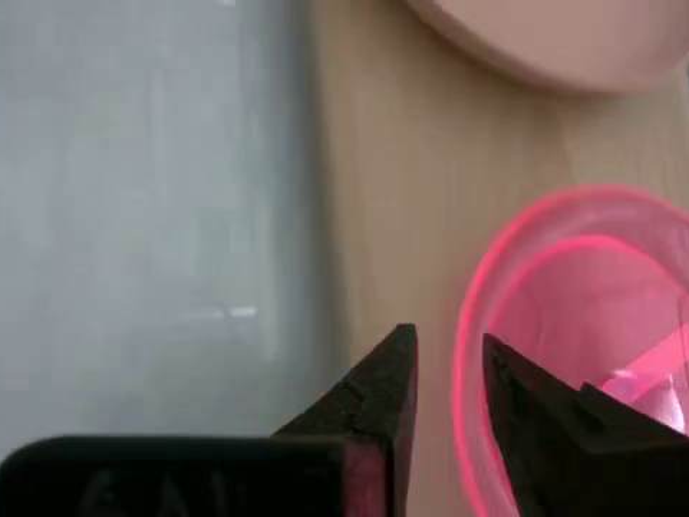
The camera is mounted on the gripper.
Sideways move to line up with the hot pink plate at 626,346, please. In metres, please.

0.077 right

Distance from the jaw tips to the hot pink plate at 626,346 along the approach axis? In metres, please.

0.060

